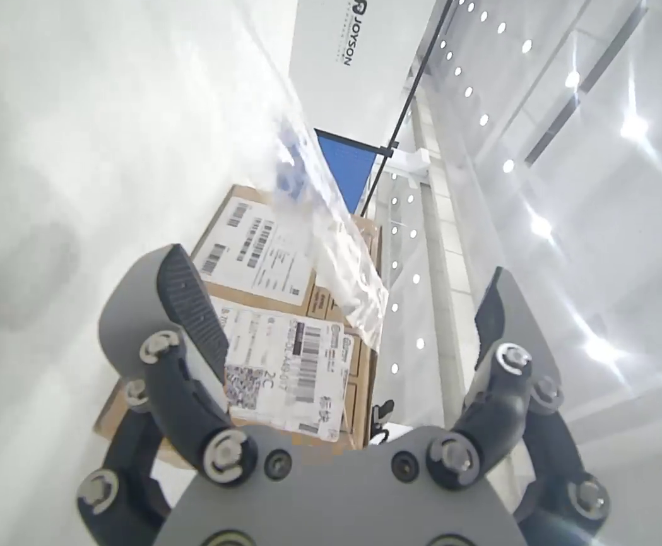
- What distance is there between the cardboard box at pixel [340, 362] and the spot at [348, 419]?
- 3.8 centimetres
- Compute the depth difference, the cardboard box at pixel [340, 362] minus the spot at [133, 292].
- 14.5 centimetres
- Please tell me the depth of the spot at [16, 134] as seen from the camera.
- 8.6 centimetres
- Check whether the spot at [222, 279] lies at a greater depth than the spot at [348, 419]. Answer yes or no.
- yes
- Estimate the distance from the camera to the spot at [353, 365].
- 22.9 centimetres
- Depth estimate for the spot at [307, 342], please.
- 23.2 centimetres
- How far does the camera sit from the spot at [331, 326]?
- 24.3 centimetres
